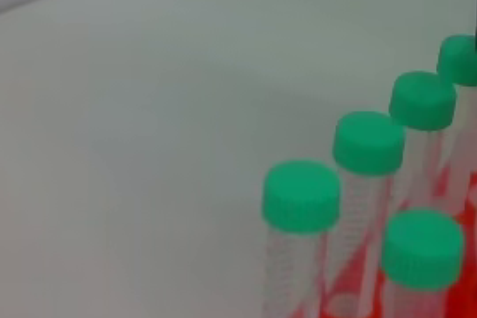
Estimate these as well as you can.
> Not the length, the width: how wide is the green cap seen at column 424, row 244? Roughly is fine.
20 millimetres
